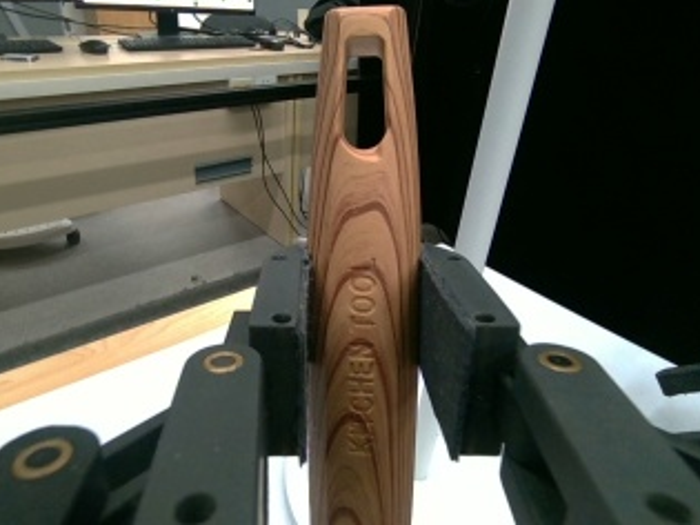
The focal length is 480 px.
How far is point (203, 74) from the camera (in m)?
1.429
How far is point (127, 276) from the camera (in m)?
1.764
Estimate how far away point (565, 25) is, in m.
1.148
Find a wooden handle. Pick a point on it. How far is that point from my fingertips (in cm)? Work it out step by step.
Where the fingertips would meet: pixel (352, 290), depth ≈ 11.4 cm
Wooden handle: pixel (365, 268), depth ≈ 9.4 cm
Ahead = object depth - fingertip depth = 9.4 - 11.4 = -2.0 cm
Right of the fingertips ≈ 0.1 cm
Down from the fingertips ≈ -0.6 cm
Straight-line distance = √(ahead² + right² + down²) = √((-2.0)² + 0.1² + (-0.6)²) = 2.1 cm
